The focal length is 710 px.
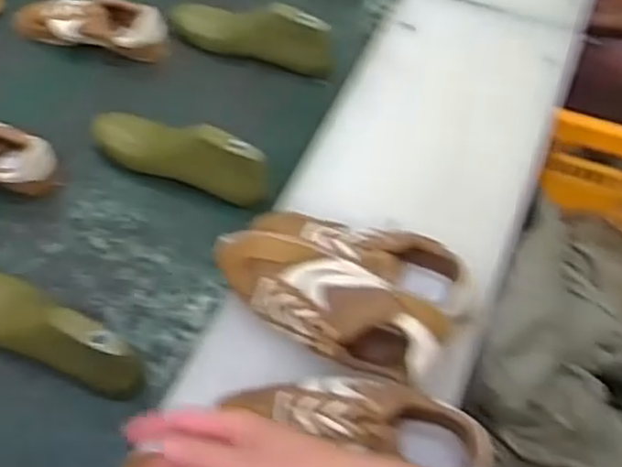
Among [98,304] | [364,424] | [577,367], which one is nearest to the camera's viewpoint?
[364,424]

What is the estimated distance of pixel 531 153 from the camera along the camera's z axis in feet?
2.957

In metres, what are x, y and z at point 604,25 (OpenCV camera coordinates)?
(0.545, -0.400, 1.470)

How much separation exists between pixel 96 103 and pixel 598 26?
0.996m

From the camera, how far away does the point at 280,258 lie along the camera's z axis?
27.96 inches

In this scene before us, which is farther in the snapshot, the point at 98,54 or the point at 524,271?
the point at 98,54

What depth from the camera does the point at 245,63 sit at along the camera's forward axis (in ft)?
3.366

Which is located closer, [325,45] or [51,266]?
[51,266]

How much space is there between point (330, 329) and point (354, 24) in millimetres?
598

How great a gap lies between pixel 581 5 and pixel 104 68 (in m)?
0.689

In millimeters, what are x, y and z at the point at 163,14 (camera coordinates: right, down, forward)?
(-219, -327, 1026)

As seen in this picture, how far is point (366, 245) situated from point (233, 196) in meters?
0.188

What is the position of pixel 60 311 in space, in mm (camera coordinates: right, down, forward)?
(-253, 80, 695)

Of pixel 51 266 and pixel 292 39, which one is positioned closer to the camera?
pixel 51 266

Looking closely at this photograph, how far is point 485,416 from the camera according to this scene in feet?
2.908

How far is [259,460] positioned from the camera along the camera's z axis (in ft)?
1.402

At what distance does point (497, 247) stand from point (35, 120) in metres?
0.662

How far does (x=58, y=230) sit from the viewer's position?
0.874 metres

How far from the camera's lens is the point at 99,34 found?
97.8cm

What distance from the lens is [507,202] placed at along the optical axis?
86.2cm

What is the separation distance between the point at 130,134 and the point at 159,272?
181mm

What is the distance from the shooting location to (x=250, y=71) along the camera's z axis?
1.020 m

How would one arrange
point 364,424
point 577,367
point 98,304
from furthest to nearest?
point 577,367 > point 98,304 > point 364,424
